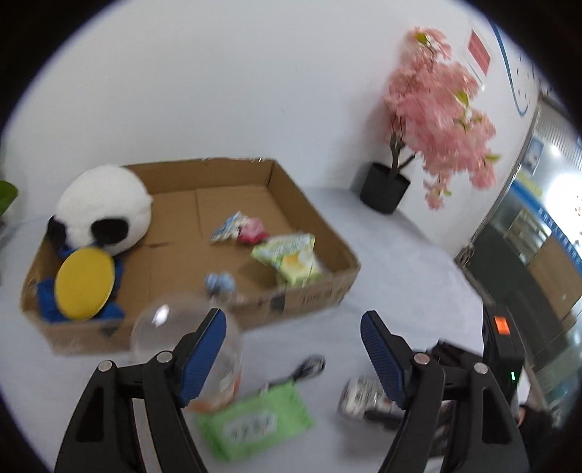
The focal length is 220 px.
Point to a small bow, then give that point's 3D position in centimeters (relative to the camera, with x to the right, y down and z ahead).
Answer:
[228,227], at (-9.8, -3.8, 33.9)

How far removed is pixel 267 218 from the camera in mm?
417

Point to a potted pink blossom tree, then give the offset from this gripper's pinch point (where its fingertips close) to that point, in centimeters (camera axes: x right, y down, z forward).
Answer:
[429,108], offset (25.7, -29.9, 16.2)

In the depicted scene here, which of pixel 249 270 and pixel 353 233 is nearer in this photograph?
pixel 249 270

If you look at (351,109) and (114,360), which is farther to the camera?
(351,109)

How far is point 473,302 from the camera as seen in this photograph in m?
0.382

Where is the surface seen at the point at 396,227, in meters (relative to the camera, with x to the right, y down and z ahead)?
(0.271, -0.061, 0.529)

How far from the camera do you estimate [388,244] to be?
0.465m

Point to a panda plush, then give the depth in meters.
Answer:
(103, 209), 0.199 meters

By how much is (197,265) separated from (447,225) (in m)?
1.412

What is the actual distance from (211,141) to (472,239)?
7.317 ft

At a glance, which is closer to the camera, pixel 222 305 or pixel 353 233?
pixel 222 305

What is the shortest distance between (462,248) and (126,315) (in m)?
2.353

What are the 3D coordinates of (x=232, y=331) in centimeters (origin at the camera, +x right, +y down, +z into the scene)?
(-4.1, 5.6, 14.6)

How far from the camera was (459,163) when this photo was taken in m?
0.392

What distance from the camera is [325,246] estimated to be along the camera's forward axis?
335 mm

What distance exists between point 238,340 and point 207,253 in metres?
0.209

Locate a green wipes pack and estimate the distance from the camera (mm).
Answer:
(254, 424), 152 mm

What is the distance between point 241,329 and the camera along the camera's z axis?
243 mm

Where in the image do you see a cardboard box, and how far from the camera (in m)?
(312, 291), 0.249 m

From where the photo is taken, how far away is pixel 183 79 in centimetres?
27.4

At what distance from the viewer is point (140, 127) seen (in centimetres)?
29.9

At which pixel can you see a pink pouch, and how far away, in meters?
(251, 231), 0.345 meters
